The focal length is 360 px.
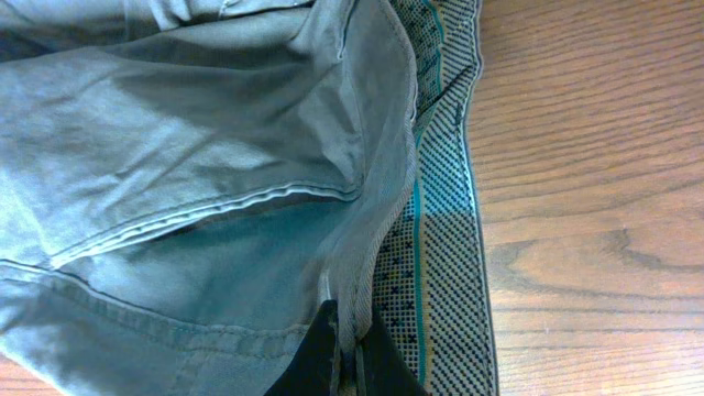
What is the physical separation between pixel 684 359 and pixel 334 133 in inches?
11.82

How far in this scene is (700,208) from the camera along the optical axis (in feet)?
0.708

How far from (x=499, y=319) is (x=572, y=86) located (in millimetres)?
162

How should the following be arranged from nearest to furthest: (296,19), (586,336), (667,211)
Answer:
(296,19)
(667,211)
(586,336)

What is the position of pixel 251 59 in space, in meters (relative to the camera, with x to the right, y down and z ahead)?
(-0.053, -0.074, 0.193)

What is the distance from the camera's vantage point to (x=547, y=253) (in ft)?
0.769

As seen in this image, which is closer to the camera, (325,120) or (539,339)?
(325,120)

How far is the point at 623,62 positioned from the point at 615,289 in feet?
0.488

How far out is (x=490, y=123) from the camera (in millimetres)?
206

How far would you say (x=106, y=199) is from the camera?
21.4 cm

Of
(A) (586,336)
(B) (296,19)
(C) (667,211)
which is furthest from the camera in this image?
(A) (586,336)

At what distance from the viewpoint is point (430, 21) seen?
177 mm

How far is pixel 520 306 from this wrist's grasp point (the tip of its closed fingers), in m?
0.202

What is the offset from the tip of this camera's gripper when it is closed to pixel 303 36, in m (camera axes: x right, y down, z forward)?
(-0.024, -0.118, 0.091)

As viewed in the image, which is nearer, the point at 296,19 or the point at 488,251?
the point at 296,19

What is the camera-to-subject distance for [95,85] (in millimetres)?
196

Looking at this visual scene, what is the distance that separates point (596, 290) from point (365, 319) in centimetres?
23.5

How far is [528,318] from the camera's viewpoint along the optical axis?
25.4cm

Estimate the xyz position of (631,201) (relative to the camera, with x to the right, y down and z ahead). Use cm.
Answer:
(17.4, 0.3, 21.7)

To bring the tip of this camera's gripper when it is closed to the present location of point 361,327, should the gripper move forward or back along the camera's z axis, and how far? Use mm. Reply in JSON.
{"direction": "back", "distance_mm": 18}

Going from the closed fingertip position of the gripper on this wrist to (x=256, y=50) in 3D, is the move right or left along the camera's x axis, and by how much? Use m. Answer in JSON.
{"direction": "left", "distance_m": 0.049}

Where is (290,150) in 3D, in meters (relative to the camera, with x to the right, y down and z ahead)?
(-0.032, -0.026, 0.201)

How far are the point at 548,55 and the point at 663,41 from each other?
2.26 inches

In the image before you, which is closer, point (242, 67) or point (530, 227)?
point (242, 67)

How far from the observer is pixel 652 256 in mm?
230

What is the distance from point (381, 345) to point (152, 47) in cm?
19.9

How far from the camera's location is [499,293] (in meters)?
0.248
